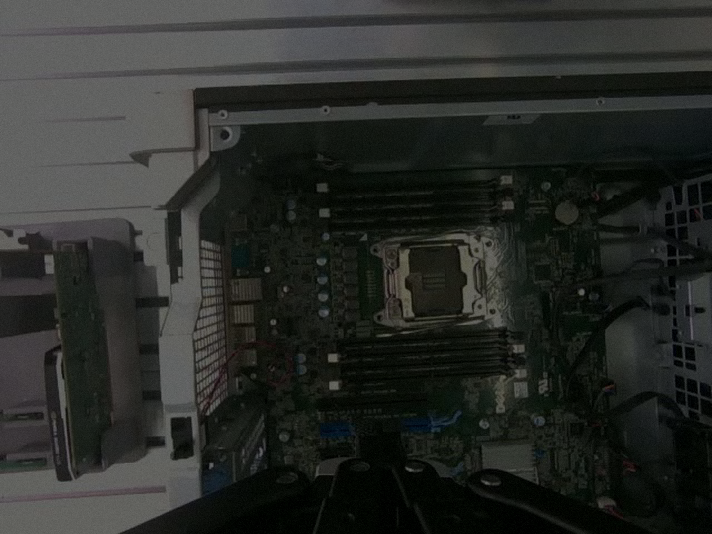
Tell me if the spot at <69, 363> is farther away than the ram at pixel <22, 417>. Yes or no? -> no
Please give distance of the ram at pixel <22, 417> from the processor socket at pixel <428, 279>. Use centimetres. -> 34.2
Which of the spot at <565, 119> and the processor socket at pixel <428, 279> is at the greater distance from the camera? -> processor socket at pixel <428, 279>
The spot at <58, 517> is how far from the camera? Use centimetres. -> 36.7
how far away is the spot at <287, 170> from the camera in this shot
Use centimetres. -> 33.3
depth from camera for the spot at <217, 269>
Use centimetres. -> 31.0
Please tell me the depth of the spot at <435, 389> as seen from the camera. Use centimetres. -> 36.0
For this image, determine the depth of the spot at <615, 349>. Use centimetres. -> 37.0
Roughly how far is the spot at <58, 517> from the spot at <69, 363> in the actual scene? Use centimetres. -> 17.3
